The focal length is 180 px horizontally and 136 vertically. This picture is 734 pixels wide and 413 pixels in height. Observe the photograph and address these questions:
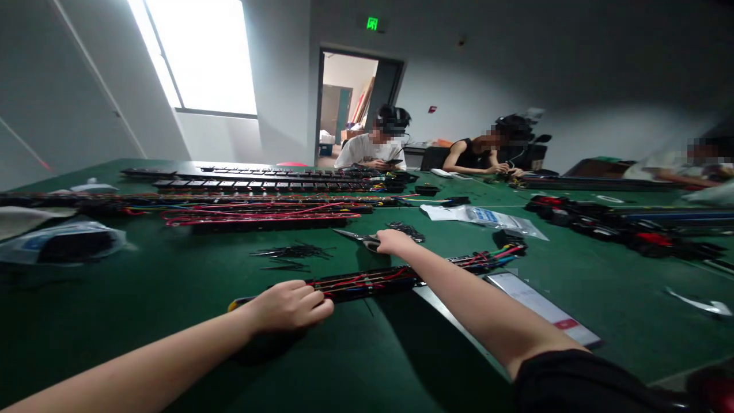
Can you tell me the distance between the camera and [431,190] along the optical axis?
3.218 ft

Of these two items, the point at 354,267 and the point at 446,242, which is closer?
the point at 354,267

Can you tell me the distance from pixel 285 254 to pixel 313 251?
6.6 cm

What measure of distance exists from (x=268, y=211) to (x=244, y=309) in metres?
0.377

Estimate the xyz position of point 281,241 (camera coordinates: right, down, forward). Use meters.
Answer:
(-0.228, 0.124, 0.464)

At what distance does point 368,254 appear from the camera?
1.531 ft

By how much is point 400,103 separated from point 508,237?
3.338 meters

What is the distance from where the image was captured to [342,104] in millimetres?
6398

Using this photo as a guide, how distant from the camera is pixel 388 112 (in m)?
1.112

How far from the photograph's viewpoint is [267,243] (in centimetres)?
44.6

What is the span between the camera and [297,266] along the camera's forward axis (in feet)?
1.286

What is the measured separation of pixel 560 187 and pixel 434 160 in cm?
96.4

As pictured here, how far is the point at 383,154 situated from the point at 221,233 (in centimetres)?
128.1

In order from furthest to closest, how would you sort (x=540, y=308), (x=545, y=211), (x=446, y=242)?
(x=545, y=211) → (x=446, y=242) → (x=540, y=308)

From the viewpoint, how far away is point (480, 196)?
3.395 feet

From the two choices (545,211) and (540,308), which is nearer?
(540,308)

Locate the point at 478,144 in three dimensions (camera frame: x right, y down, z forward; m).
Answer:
(0.900, -0.682, 1.667)

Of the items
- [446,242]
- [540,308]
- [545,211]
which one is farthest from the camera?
[545,211]

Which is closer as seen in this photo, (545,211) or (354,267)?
(354,267)

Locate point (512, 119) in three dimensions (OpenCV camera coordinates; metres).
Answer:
(0.933, -0.755, 1.349)

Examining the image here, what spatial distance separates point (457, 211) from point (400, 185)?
0.298 metres

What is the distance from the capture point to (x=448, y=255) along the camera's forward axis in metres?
0.538

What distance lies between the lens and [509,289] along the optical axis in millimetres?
433
